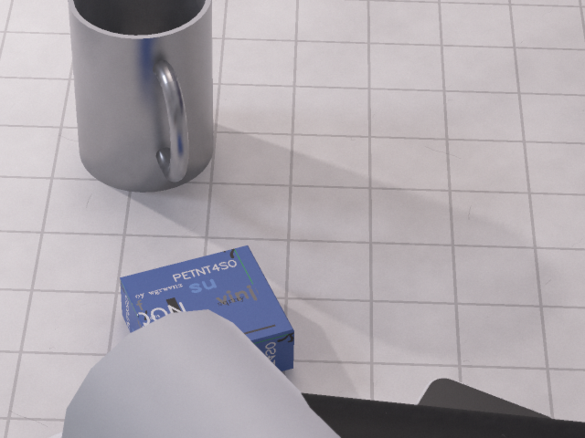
Is the point at (x=199, y=148) at a shallower depth than the point at (x=188, y=411)? Answer in JSON. Answer: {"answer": false}
Quick one: depth of the point at (x=299, y=369) (mm)? Answer in JSON. Answer: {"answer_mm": 980}
camera to the mug at (x=143, y=90) distance pls
(Unit: mm) Answer in JSON. Answer: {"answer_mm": 1029}
Does the point at (x=174, y=76) sit beyond the 2000 millimetres mark from the camera? Answer in JSON. Answer: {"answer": false}
